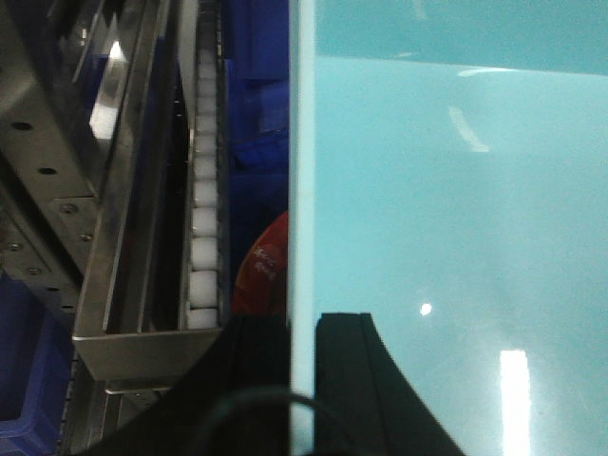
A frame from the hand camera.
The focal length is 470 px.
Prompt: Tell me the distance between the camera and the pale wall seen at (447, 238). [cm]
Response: 20.4

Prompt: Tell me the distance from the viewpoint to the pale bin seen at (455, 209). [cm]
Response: 20.9

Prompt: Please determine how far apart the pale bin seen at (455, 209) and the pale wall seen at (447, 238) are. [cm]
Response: 1.4

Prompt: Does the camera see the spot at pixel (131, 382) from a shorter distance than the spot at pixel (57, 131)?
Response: No

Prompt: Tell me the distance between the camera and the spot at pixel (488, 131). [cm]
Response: 21.9

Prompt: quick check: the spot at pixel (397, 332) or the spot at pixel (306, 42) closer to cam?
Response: spot at pixel (306, 42)

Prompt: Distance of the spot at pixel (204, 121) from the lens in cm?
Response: 56.1

